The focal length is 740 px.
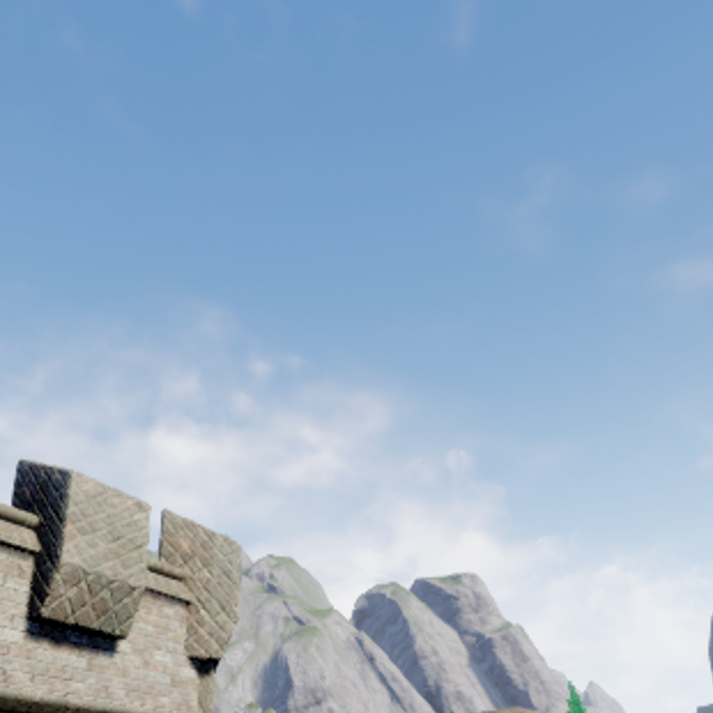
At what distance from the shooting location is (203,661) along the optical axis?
9.94 meters

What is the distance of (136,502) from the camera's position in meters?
9.33

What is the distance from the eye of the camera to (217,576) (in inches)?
415

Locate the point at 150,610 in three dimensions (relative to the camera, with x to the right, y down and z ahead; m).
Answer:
(-2.87, 3.56, 9.50)

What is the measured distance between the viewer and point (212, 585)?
10.4 metres

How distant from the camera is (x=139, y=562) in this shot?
896cm

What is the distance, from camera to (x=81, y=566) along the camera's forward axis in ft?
26.7

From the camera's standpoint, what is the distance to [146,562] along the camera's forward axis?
357 inches

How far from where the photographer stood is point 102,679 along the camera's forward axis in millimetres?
8372

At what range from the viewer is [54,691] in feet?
25.3
